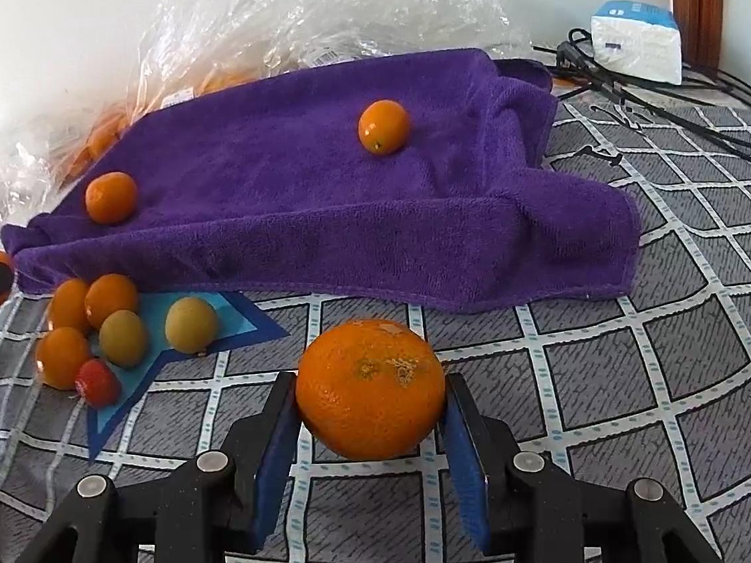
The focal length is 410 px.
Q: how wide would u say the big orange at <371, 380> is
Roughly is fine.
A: 4 cm
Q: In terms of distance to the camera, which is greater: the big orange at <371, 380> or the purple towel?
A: the purple towel
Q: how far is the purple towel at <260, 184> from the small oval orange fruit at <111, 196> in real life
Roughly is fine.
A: 12 cm
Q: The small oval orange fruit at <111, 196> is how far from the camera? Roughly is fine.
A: 25 cm
